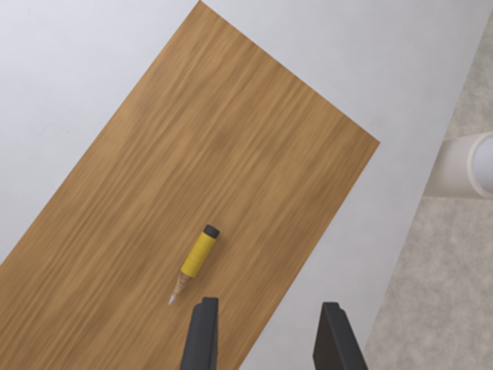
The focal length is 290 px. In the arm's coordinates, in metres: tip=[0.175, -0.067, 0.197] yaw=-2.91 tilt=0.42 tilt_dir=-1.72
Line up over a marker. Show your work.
Marker: at (196, 258)
Going straight down, the gripper lands at: (214, 224)
Gap right in the picture ≈ -0.020 m
Gap up in the picture ≈ -0.035 m
Picture right, in the arm's axes = (cos(yaw), sin(yaw)) = (cos(-2.91), sin(-2.91)) = (-0.973, -0.230)
Picture up, in the arm's axes = (-sin(yaw), cos(yaw)) = (0.230, -0.973)
Move = gap right × picture right + gap up × picture up = -0.020 × (-0.973, -0.230) + (-0.035) × (0.230, -0.973) = (0.011, 0.039) m
New position = tip + move = (0.175, -0.067) + (0.011, 0.039) = (0.186, -0.028) m
Distance to move = √(0.011² + 0.039²) = 0.041 m
Already lined up (within 0.02 m)? 0.041 ≥ 0.02, so no
